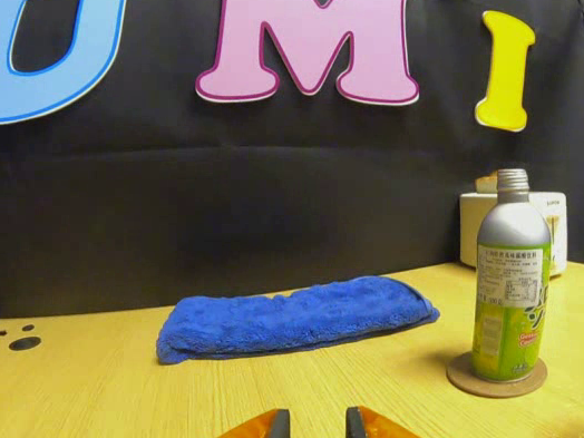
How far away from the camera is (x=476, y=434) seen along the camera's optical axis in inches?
7.04

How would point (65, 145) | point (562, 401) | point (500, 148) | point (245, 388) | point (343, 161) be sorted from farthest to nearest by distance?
point (500, 148) → point (343, 161) → point (65, 145) → point (245, 388) → point (562, 401)

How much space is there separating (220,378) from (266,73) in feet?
1.52

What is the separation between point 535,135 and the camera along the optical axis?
615 millimetres

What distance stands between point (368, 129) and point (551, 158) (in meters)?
0.45

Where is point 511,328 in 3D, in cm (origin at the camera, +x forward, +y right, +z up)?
(22.1, 16.5, -9.1)

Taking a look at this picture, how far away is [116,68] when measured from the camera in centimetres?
43.0

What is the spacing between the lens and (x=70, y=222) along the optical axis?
473mm

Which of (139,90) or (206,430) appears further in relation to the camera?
(139,90)

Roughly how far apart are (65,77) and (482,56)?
2.340 feet

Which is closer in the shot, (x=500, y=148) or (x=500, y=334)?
(x=500, y=334)

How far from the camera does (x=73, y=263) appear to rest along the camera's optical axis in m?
0.49

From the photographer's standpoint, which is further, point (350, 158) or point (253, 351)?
point (350, 158)

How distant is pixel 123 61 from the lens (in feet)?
1.41

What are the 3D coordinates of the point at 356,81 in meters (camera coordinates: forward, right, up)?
(0.529, 0.098, 0.252)

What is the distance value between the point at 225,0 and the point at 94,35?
0.20 meters

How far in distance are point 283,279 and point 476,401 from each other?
41.2 centimetres

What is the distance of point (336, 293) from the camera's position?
539 millimetres

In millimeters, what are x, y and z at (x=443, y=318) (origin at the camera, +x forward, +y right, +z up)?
(422, 198, -146)

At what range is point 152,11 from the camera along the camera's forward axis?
0.42 metres

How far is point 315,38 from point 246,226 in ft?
1.17

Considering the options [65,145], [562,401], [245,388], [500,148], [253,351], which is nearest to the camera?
[562,401]

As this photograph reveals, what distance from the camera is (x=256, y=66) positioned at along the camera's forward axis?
1.600 feet
